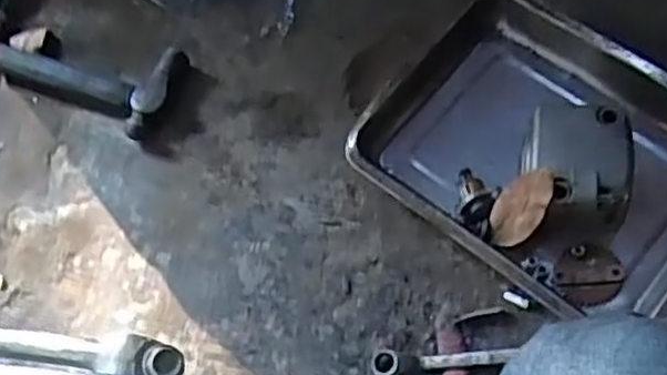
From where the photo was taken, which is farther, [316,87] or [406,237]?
[316,87]

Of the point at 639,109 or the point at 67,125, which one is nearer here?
the point at 639,109

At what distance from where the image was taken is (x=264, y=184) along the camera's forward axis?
2.563ft

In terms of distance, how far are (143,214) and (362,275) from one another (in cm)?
23.6

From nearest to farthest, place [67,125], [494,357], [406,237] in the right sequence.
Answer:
[494,357] < [406,237] < [67,125]

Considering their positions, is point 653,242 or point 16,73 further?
point 16,73

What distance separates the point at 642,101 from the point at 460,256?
238mm

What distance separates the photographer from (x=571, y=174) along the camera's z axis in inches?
26.84

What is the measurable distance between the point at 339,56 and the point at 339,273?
0.819 ft

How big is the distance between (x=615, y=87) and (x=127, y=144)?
507 millimetres

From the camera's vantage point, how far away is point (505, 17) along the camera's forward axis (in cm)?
79.6

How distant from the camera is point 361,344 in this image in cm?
70.5

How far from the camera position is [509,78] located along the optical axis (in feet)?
2.673

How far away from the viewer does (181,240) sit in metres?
0.763

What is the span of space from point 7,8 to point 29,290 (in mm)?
345

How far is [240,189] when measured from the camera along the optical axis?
30.89 inches

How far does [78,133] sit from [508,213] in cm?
46.0

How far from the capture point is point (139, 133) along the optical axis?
2.661ft

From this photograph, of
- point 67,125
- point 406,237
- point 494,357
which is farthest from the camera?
point 67,125

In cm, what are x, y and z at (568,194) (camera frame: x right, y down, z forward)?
(21.7, 0.6, 68.0)

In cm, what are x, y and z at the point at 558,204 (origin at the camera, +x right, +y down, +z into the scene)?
(21.0, 1.6, 68.6)

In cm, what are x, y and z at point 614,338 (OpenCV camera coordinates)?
(11.1, 6.0, 28.7)

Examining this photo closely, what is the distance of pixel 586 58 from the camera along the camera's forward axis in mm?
764
